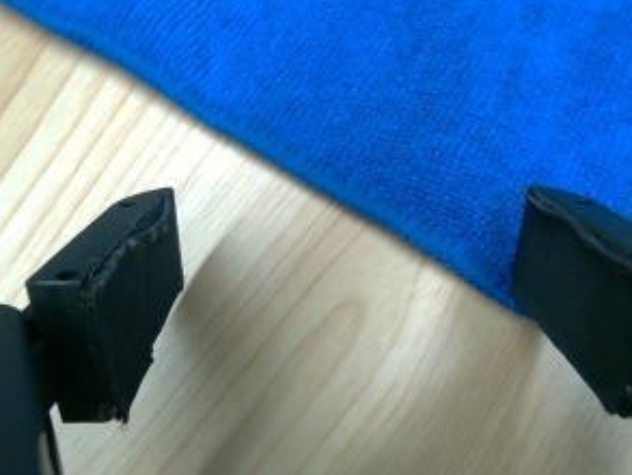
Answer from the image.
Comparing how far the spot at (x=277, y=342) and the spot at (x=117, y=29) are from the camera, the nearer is the spot at (x=277, y=342).
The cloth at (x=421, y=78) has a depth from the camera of 4.6 in.
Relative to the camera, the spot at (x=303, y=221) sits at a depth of 4.3 in.
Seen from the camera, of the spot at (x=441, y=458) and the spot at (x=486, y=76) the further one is the spot at (x=486, y=76).
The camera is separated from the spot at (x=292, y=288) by 4.1 in.
